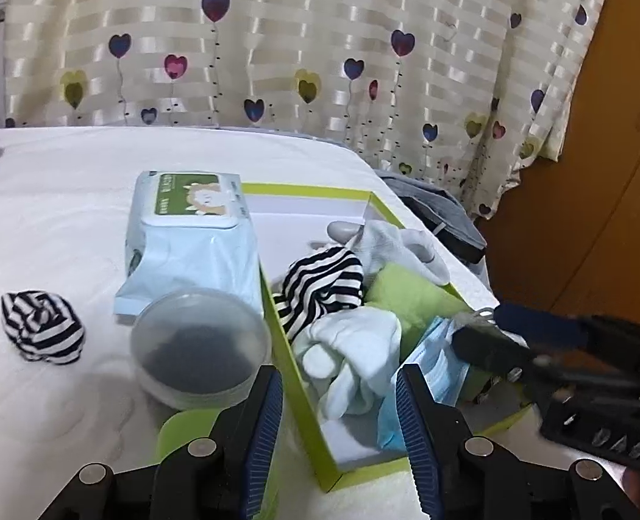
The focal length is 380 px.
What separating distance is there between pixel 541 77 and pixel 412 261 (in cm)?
83.6

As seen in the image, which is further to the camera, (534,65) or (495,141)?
(495,141)

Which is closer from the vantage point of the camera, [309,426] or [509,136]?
[309,426]

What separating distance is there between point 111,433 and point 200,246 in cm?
12.4

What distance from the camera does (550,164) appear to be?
0.896 meters

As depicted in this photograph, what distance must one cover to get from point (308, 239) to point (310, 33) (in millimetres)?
539

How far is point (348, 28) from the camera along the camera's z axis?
2.174 ft

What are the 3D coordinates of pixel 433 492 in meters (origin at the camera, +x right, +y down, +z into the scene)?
(0.024, 0.050, 0.067)

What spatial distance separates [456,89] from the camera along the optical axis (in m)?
0.838

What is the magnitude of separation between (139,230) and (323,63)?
25.13 inches

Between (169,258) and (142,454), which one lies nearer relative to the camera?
(142,454)

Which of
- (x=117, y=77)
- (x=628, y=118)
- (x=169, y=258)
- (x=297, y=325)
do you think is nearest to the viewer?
(x=169, y=258)

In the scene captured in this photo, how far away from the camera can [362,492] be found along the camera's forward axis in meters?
0.179

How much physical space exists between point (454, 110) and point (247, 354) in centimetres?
90.6

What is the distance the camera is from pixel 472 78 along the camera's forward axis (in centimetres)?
82.4

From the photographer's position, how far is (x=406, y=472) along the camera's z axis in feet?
0.637

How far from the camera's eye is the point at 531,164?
37.48 inches

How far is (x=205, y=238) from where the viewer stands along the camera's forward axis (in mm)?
225

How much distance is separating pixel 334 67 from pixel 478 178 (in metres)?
0.546

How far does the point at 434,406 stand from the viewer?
0.301 feet

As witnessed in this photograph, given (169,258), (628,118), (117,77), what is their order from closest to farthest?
(169,258)
(117,77)
(628,118)

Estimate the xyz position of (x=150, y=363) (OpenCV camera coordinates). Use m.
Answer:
(-0.077, 0.046, 0.154)

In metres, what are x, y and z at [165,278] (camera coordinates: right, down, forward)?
(-0.092, 0.010, 0.210)
